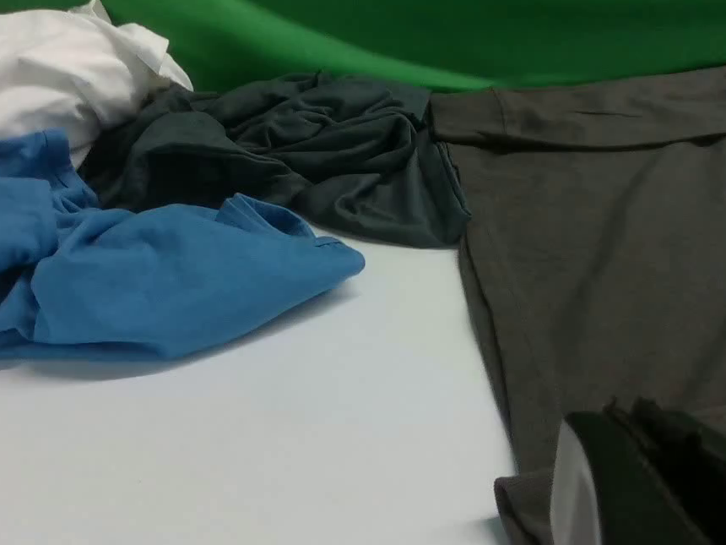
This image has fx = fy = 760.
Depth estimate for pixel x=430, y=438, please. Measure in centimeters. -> 34.3
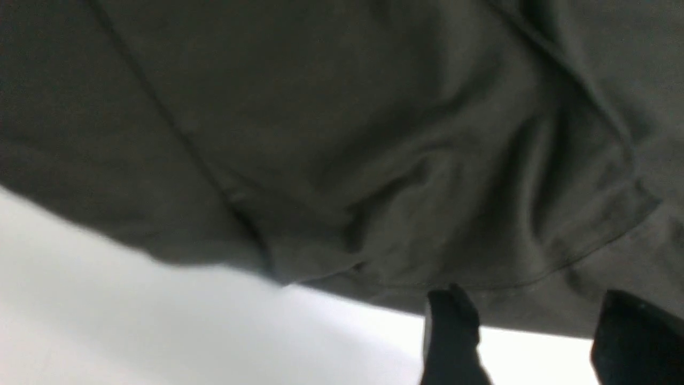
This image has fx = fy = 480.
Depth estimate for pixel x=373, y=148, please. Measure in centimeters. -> 28.3
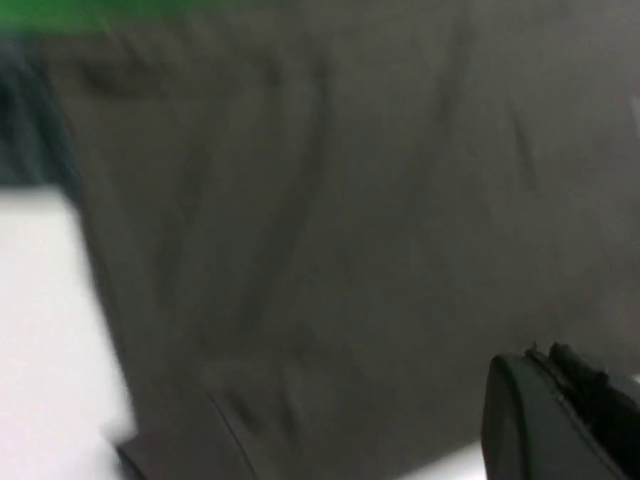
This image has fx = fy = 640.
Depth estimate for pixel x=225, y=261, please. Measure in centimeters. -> 40.9
